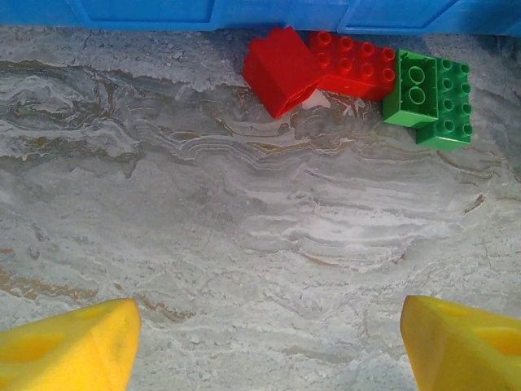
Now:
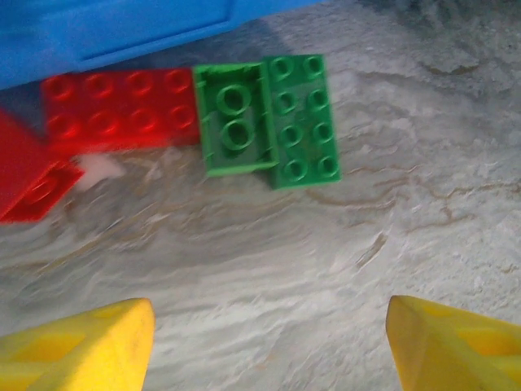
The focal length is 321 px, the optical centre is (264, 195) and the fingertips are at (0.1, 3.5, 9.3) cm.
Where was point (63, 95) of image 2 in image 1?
[326, 43]
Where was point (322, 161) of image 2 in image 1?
[463, 126]
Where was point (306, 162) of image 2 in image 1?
[454, 124]
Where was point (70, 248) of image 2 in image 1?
[290, 143]
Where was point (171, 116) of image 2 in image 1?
[382, 72]
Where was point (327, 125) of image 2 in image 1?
[469, 105]
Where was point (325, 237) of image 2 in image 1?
[445, 185]
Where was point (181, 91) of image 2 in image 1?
[389, 61]
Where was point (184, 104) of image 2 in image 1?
[390, 68]
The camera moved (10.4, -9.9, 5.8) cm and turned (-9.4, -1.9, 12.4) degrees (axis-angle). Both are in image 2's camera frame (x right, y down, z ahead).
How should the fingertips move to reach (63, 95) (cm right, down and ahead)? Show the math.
Match in image 1: (326, 43)
Lens distortion: small
Corrected for the turn = (326, 43) rotated by (9.4, 1.9, -12.4) degrees = (300, -41)
Shift in x = 300 - 63 = 237 px
Pixels from centre = 300 - 264 = 36 px
Depth = (focal length × move right - pixels from centre × move ahead) / shift = (321 × 10.4 - 36 × 5.8) / 237 = (3338.4 - 208.8) / 237 = 3129.6 / 237 = 13.2 cm
Right of the camera ≈ -8.4 cm
Down from the camera ≈ -4.2 cm
Offset = (right, down, depth) - fingertips = (-8.4, -4.2, 13.2) - (0.1, 3.5, 9.3) = (-8.5, -7.7, 3.9) cm
Between the fingers? no
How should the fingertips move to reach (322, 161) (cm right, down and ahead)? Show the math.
Match in image 1: (463, 126)
Lens distortion: small
Corrected for the turn = (463, 126) rotated by (9.4, 1.9, -12.4) degrees = (464, 19)
Shift in x = 464 - 322 = 142 px
Pixels from centre = 464 - 264 = 200 px
Depth = (focal length × move right - pixels from centre × move ahead) / shift = (321 × 10.4 - 200 × 5.8) / 142 = (3338.4 - 1160) / 142 = 2178.4 / 142 = 15.3 cm
Right of the camera = (x - centre x) × depth / focal length = (322 - 264) × 15.3 / 321 = 2.8 cm
Down from the camera = (y - centre y) × depth / focal length = (161 - 195) × 15.3 / 321 = -1.6 cm
Offset = (right, down, depth) - fingertips = (2.8, -1.6, 15.3) - (0.1, 3.5, 9.3) = (2.7, -5.1, 6.0) cm
Between the fingers? no
